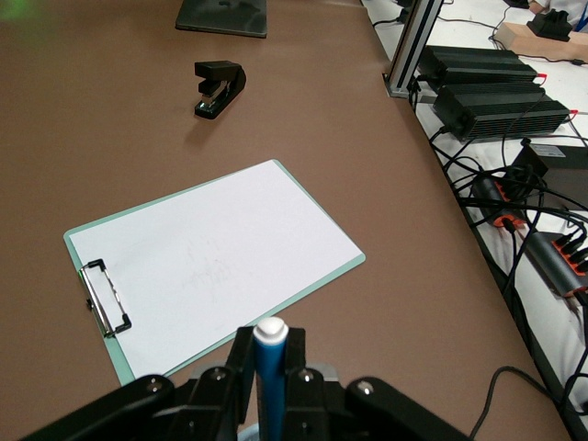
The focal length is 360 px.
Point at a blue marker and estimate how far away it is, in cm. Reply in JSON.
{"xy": [270, 333], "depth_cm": 14.5}
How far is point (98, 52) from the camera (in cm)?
69.9
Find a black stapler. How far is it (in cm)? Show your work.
Location: (223, 83)
Edge pixels: (220, 61), (220, 111)
Apparent span = 111 - 61 = 50 px
Actual span ~ 8.2 cm
Distance = focal length * actual span / apparent span = 360 * 8.2 / 50 = 59.0 cm
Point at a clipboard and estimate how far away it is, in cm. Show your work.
Location: (207, 259)
Edge pixels: (93, 311), (334, 223)
Apparent span = sqrt((334 - 93)**2 + (311 - 223)**2) = 257 px
Actual span ~ 30.6 cm
Distance = focal length * actual span / apparent span = 360 * 30.6 / 257 = 42.9 cm
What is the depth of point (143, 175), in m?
0.505
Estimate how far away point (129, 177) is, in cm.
49.7
